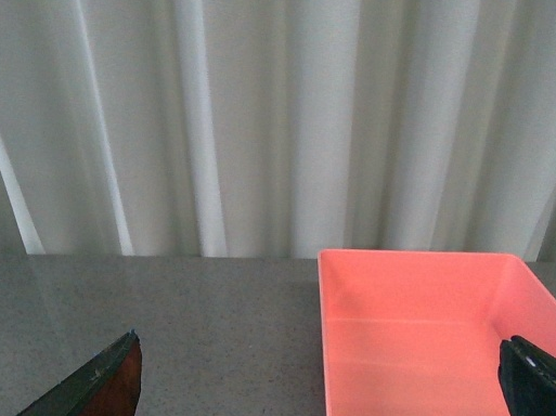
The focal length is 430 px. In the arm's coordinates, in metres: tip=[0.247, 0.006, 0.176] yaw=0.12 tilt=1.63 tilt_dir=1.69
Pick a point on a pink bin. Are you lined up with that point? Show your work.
Pink bin: at (417, 398)
Where the gripper would land if it went straight down: below the image
Offset right in the image: about 0.135 m
Offset up in the image: about 0.262 m
Image right, in the arm's axes = (cos(yaw), sin(yaw)) = (cos(0.12), sin(0.12)) = (0.993, 0.120)
Image up, in the arm's axes = (-sin(yaw), cos(yaw)) = (-0.120, 0.993)
Move = offset right * image right + offset up * image up = 0.135 * (0.993, 0.120) + 0.262 * (-0.120, 0.993) = (0.103, 0.276) m
Target = tip + move = (0.247, 0.006) + (0.103, 0.276) = (0.350, 0.282) m
Length of the move = sqrt(0.103^2 + 0.276^2) = 0.295 m
Lined up (within 0.02 m)? 0.295 >= 0.02, so no
